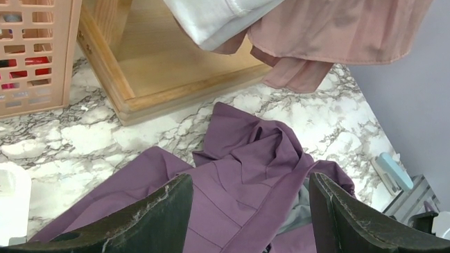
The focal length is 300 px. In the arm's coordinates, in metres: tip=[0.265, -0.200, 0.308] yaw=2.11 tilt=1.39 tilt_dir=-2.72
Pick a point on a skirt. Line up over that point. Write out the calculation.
Skirt: at (247, 145)
Spot straight below the gripper: (126, 251)
Offset right in the image ≈ 0.142 m
Offset up in the image ≈ 0.168 m
Image right, in the arm's axes = (cos(yaw), sin(yaw)) = (cos(2.11), sin(2.11)) = (-0.513, 0.858)
Image up, in the arm's axes = (-sin(yaw), cos(yaw)) = (-0.858, -0.513)
Move = offset right × image right + offset up × image up = 0.142 × (-0.513, 0.858) + 0.168 × (-0.858, -0.513) = (-0.217, 0.036) m
New position = tip + move = (0.265, -0.200) + (-0.217, 0.036) = (0.048, -0.164) m
Distance to move = √((-0.217)² + 0.036²) = 0.220 m
Lined up to begin with (within 0.02 m)? 0.220 ≥ 0.02, so no
